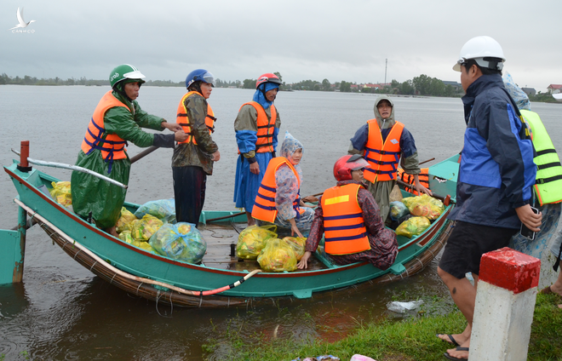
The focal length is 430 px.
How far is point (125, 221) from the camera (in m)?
5.805
